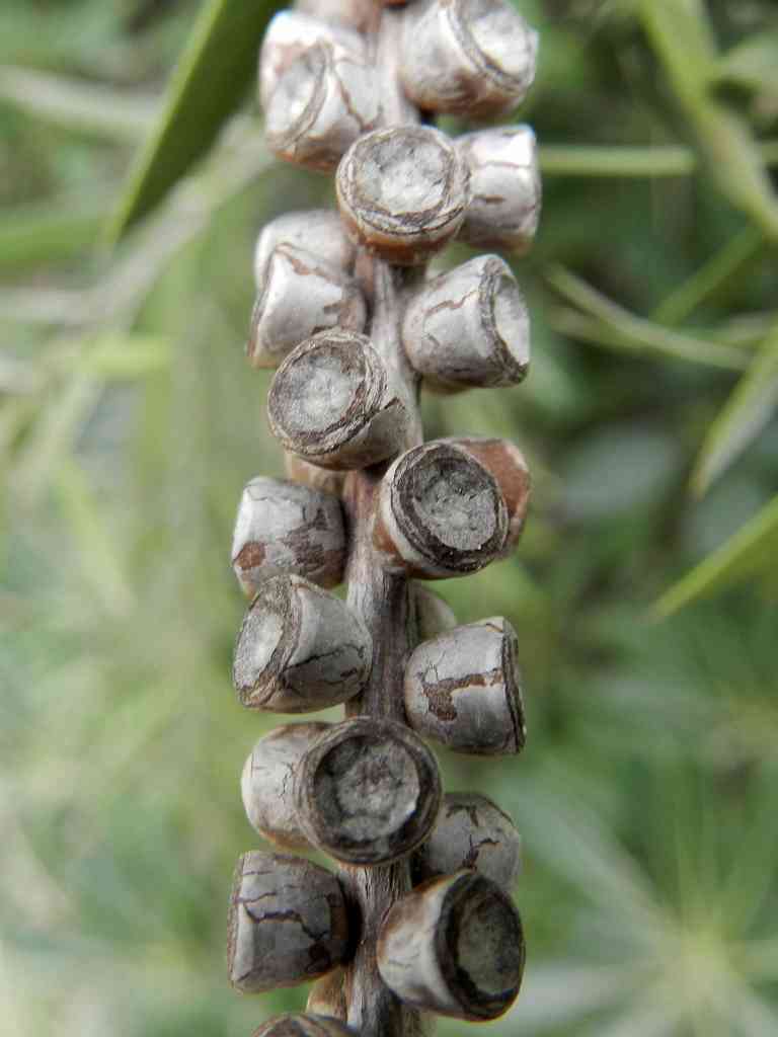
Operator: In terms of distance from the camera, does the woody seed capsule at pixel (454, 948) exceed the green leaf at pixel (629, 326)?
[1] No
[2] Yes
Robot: [1] No
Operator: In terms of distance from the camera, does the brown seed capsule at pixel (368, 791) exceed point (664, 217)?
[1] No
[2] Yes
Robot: [1] No
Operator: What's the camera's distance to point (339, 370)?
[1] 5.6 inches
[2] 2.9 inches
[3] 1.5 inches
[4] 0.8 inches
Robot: [2] 2.9 inches
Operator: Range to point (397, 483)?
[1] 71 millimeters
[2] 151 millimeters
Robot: [1] 71 millimeters
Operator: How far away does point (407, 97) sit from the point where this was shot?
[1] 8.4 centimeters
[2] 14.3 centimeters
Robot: [1] 8.4 centimeters
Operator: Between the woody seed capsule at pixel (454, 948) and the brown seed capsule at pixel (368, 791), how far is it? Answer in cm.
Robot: 0.7 centimeters
